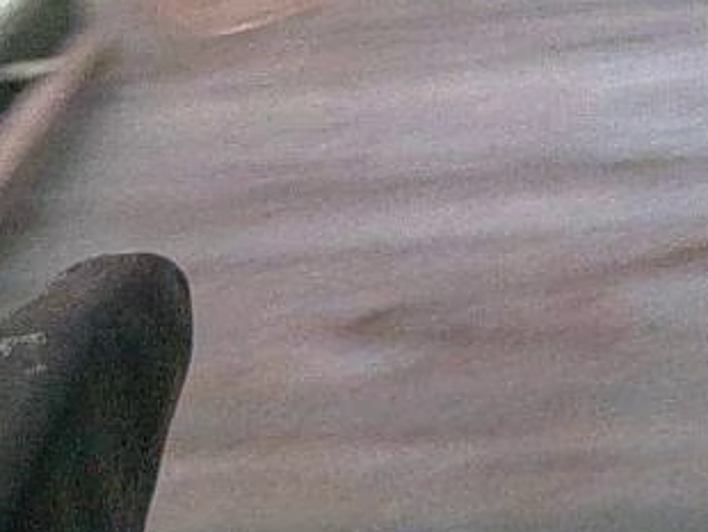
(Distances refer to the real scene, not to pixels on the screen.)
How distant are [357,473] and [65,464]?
11.6 centimetres

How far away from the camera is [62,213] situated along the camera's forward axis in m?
0.261

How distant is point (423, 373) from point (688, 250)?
3.09 inches

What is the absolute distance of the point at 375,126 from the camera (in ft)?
0.953

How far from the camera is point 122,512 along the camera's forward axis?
0.269 ft

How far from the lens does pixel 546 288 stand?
8.68 inches

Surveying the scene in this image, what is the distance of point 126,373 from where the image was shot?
8.3 cm

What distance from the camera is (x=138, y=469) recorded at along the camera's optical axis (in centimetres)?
8.7

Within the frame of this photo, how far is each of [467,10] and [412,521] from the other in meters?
0.244

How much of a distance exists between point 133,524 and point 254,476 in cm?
9.6

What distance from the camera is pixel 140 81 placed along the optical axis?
1.070 feet

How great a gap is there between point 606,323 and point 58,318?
0.153 m

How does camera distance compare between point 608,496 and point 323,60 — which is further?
point 323,60

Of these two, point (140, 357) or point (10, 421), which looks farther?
point (140, 357)

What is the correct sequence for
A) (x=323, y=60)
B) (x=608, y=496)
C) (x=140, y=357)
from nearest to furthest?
(x=140, y=357) → (x=608, y=496) → (x=323, y=60)

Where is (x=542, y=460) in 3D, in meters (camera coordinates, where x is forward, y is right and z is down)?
(0.178, 0.036, 0.037)

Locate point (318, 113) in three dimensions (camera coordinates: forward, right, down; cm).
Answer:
(30.0, -1.1, -4.9)

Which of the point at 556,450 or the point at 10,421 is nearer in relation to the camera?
the point at 10,421

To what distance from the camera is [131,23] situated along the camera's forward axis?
368 millimetres

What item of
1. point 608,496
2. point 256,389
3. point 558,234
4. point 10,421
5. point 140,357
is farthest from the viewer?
point 558,234

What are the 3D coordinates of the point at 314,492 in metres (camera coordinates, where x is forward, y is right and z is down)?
(0.177, -0.007, 0.042)

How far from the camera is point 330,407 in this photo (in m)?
0.194

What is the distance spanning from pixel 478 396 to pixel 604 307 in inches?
1.64
